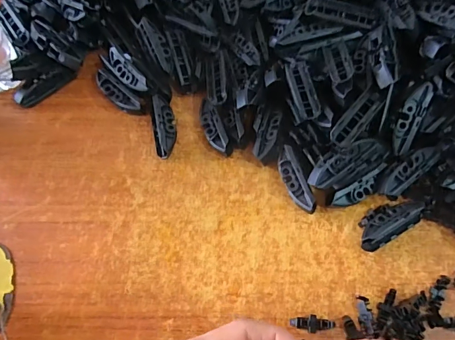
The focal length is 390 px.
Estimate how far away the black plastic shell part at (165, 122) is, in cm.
40.2
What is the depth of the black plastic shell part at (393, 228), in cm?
35.7
